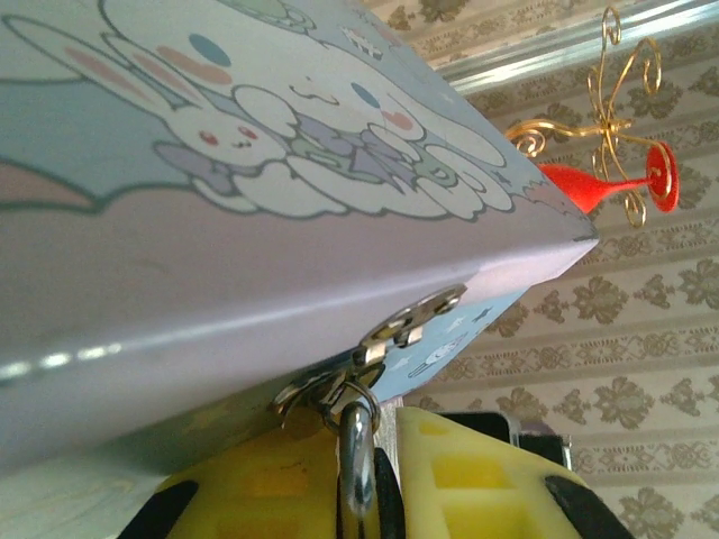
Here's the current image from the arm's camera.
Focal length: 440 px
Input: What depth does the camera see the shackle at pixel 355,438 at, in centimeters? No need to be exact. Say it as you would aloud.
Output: seven centimetres
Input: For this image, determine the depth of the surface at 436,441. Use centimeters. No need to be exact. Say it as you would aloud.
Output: seven centimetres
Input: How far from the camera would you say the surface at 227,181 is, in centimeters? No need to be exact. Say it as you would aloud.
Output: five centimetres
